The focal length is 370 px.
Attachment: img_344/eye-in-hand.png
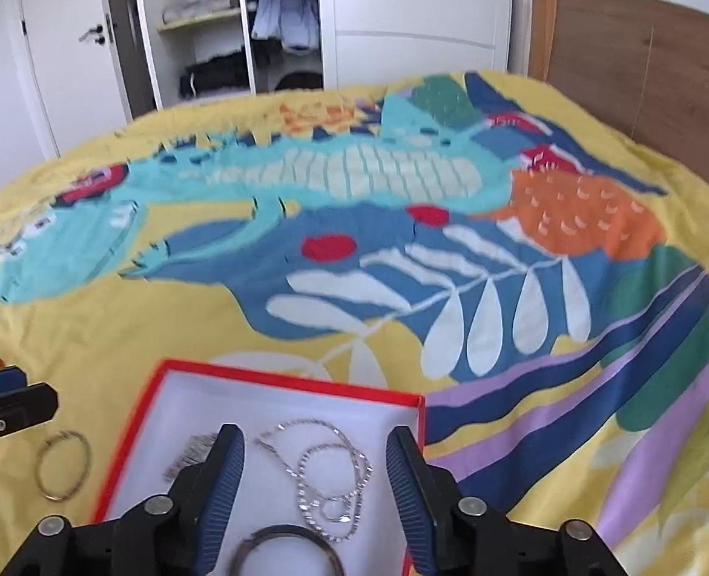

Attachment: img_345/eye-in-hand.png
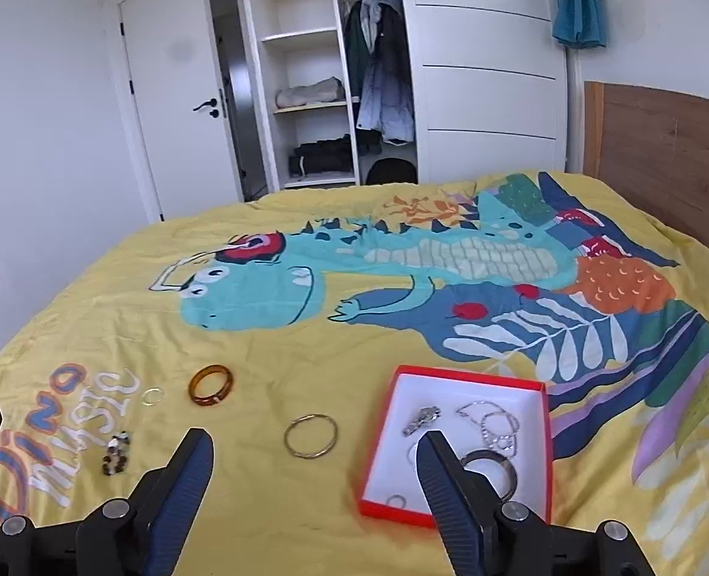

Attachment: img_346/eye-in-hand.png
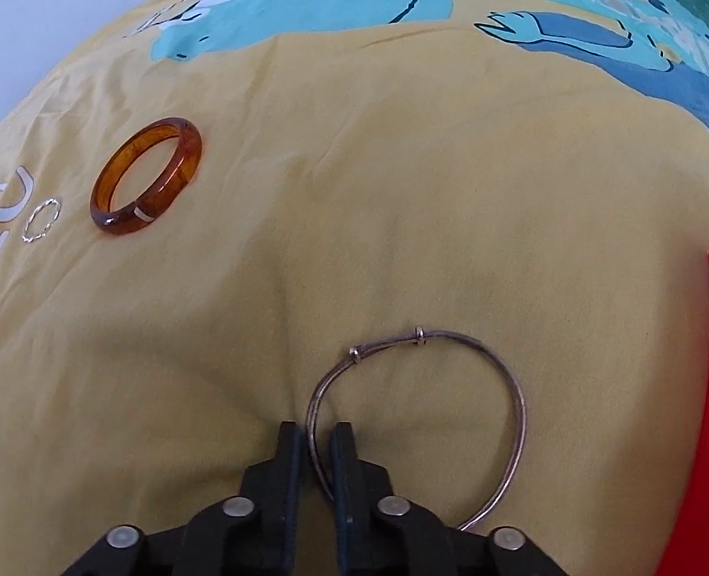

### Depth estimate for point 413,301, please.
approximately 118 millimetres

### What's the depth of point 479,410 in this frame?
approximately 99 millimetres

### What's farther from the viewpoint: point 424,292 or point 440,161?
point 440,161

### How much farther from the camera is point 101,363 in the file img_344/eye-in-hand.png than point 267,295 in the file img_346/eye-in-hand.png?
175 millimetres

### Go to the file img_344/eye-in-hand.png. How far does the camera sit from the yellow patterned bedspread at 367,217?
approximately 463 millimetres

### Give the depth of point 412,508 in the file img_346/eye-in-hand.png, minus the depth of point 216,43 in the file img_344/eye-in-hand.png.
-1344 millimetres

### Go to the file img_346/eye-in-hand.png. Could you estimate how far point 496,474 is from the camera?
approximately 90 millimetres

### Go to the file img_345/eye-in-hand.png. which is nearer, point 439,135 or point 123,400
point 123,400

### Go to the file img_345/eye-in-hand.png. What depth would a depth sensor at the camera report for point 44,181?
approximately 1417 millimetres

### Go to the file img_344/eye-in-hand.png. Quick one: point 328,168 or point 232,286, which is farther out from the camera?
point 328,168

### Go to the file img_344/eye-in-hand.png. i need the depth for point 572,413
approximately 247 millimetres

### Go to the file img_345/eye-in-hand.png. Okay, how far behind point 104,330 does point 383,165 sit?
approximately 1374 millimetres

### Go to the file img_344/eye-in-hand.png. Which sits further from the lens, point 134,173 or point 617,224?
point 134,173

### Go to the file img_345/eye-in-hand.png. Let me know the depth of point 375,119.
approximately 1570 millimetres

